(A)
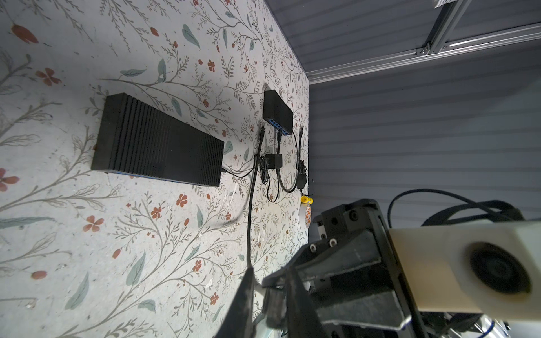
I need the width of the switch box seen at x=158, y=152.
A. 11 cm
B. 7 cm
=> B
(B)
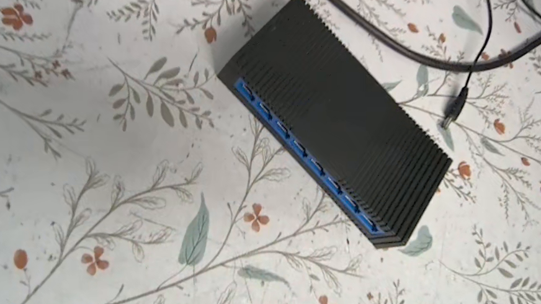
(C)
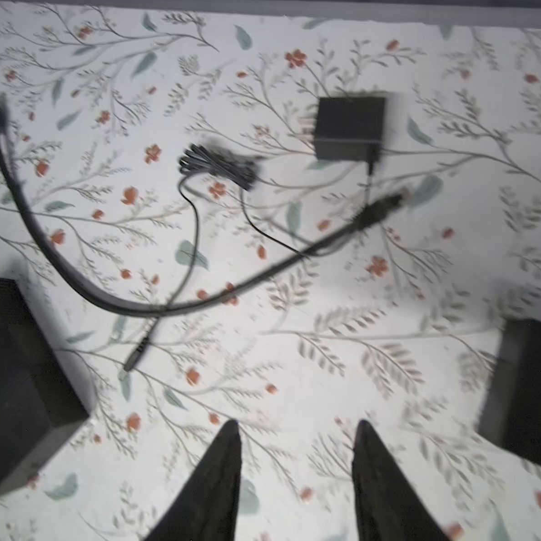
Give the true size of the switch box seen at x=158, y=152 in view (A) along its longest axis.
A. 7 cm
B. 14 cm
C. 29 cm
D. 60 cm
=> B
